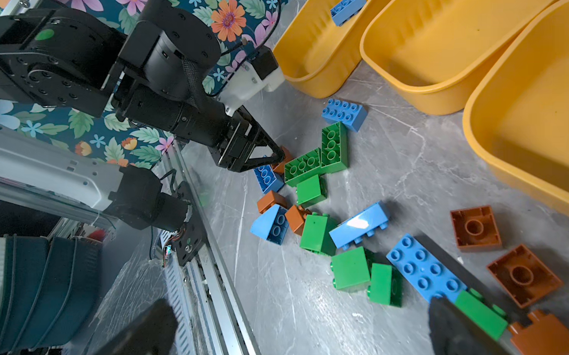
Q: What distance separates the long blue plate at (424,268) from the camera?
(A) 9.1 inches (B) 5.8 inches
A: (A)
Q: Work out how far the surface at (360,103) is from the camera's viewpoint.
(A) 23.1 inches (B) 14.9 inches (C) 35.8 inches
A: (B)
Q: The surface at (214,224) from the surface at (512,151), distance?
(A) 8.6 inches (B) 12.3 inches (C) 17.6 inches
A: (C)
